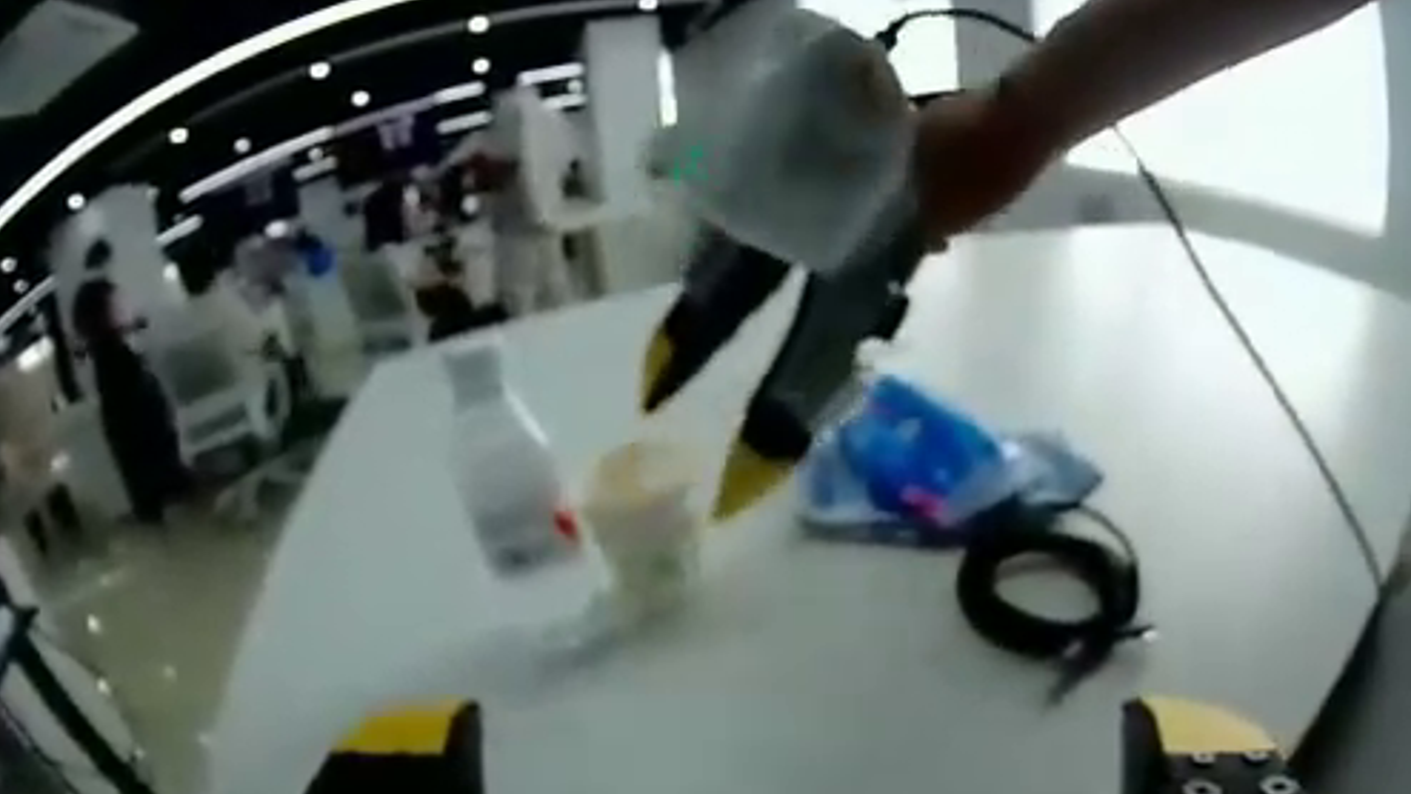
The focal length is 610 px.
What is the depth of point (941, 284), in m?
0.984
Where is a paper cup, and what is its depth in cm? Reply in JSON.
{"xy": [641, 515], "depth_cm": 30.6}
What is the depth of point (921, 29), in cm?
303.5
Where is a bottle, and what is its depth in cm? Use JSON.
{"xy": [506, 478], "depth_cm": 26.3}
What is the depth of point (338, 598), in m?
0.354
